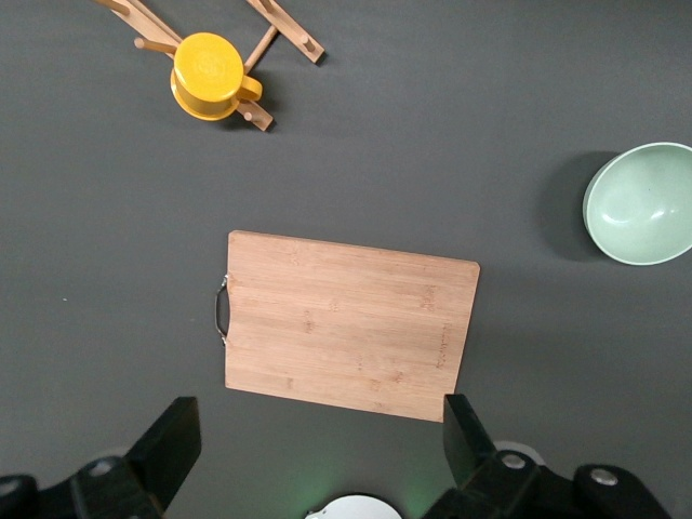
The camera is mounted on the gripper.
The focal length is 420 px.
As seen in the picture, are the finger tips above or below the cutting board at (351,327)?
below
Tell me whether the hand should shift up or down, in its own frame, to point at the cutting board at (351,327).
down
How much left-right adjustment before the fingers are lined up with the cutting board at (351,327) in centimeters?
right 1.3
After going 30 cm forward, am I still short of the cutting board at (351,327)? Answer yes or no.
yes
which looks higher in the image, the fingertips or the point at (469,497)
the fingertips
